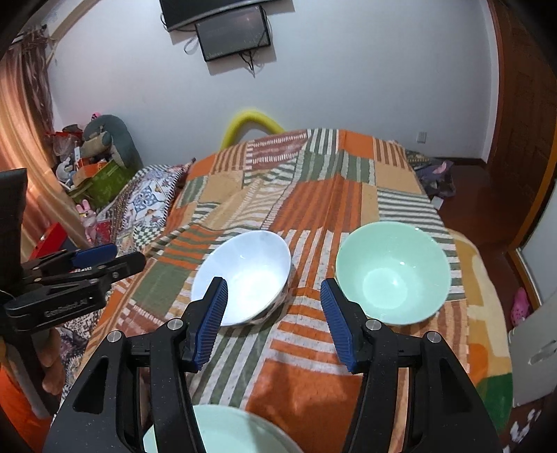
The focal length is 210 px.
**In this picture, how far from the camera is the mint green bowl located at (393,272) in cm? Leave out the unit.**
25.4

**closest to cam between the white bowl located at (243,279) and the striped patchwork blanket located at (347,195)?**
white bowl

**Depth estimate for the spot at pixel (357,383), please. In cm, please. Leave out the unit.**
16.9

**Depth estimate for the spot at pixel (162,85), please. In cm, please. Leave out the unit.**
104.5

